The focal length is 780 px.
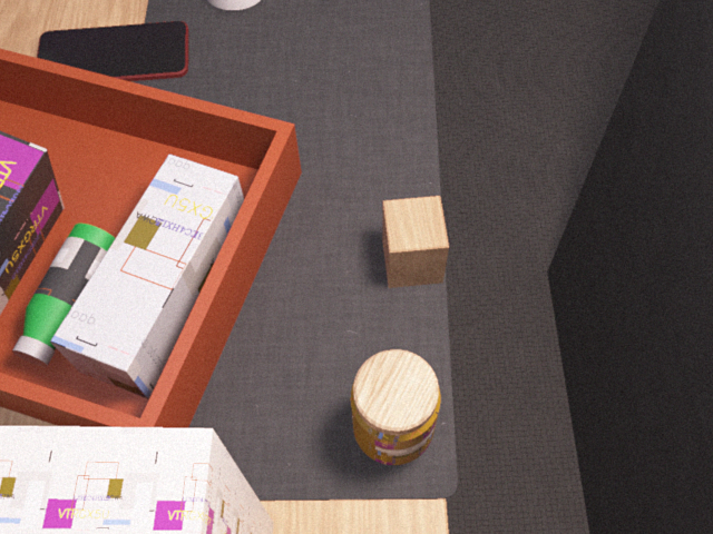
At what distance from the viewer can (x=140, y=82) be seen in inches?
32.40

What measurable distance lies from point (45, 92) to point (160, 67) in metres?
0.119

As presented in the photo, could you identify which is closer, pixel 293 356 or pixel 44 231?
pixel 293 356

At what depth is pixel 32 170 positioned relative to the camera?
64.4 cm

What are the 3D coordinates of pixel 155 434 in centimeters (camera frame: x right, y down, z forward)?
(-9.9, 8.2, 38.4)

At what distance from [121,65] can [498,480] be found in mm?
1069

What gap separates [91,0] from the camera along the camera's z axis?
88.5 centimetres

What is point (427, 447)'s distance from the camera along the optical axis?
623 millimetres

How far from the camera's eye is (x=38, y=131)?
31.16 inches

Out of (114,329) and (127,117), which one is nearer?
(114,329)

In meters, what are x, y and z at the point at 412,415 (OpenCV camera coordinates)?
(0.040, 0.105, 0.548)

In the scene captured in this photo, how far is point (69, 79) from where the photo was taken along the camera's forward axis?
73.4cm

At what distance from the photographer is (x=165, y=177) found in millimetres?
677

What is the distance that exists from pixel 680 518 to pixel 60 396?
823mm

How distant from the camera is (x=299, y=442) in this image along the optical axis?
63.8 cm

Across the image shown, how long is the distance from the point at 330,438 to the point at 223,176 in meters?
0.242

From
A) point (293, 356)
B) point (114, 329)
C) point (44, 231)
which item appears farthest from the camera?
point (44, 231)
